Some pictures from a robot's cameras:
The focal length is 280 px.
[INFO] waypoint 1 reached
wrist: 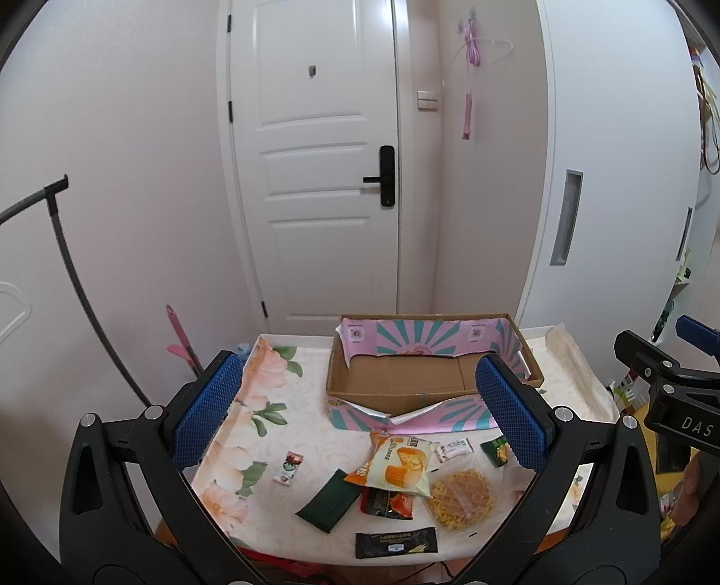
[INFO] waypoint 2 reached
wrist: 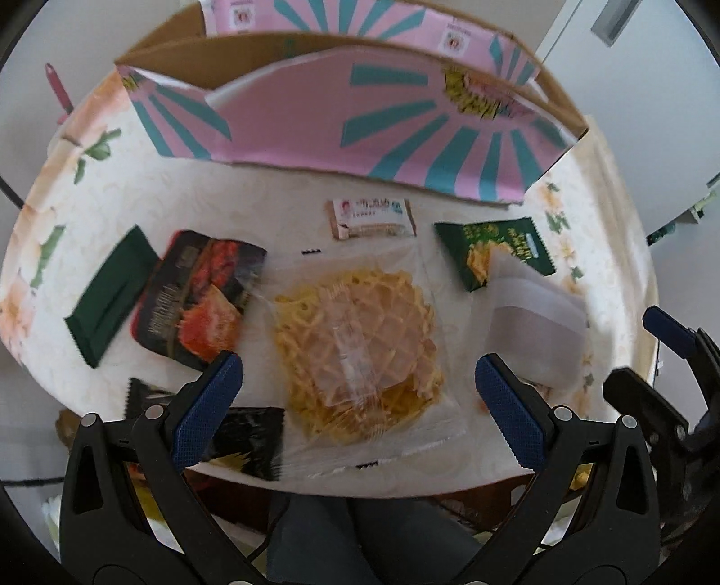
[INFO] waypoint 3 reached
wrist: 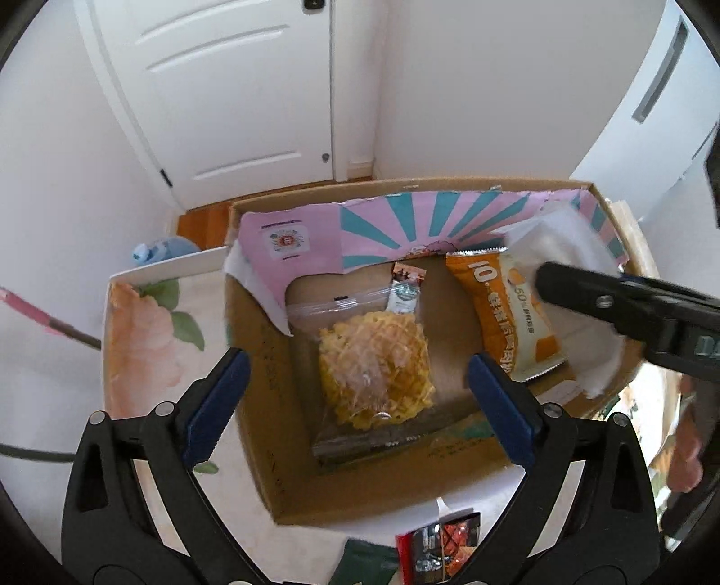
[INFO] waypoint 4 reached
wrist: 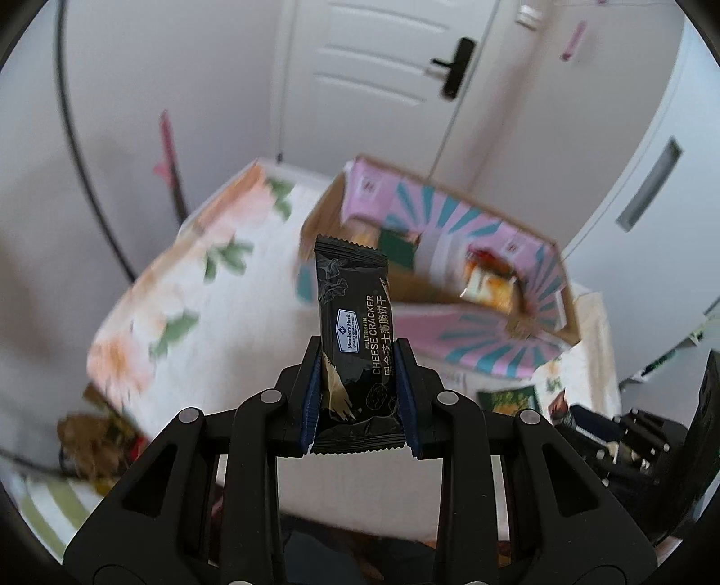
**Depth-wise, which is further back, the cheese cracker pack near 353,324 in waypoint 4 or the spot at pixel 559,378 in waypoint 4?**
The spot at pixel 559,378 in waypoint 4, by depth.

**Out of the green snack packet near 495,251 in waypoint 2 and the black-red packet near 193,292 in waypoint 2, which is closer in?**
The black-red packet, I think.

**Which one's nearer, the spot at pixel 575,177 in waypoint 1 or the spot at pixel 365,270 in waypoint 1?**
Looks like the spot at pixel 575,177 in waypoint 1.

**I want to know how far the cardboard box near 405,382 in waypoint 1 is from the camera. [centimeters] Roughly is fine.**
47 centimeters or so.

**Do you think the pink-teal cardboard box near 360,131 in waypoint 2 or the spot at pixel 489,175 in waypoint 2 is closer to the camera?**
Should be the pink-teal cardboard box near 360,131 in waypoint 2.

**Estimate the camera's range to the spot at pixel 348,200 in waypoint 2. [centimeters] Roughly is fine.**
Maybe 18 centimeters.

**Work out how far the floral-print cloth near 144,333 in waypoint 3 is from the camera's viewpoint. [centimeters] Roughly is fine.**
Depth: 21 centimeters.

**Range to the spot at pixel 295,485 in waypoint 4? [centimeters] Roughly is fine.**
It's 19 centimeters away.

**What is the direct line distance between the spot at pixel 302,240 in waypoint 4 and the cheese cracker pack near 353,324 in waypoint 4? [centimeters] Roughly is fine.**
Around 15 centimeters.

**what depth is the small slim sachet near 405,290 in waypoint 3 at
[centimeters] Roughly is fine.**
Close to 23 centimeters.

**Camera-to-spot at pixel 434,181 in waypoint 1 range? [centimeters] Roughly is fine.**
I'd estimate 116 centimeters.

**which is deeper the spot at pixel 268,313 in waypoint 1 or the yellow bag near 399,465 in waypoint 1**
Farther: the spot at pixel 268,313 in waypoint 1

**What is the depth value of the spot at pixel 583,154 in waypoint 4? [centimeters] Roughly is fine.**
I'd say 36 centimeters.

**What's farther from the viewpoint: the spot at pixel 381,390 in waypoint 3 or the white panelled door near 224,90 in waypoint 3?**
I'd go with the white panelled door near 224,90 in waypoint 3.

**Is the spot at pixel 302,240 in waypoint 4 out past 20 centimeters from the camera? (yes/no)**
Yes.

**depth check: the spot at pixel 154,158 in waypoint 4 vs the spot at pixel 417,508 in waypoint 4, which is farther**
It would be the spot at pixel 154,158 in waypoint 4.

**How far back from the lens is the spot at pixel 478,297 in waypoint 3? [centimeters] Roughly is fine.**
It's 21 centimeters away.

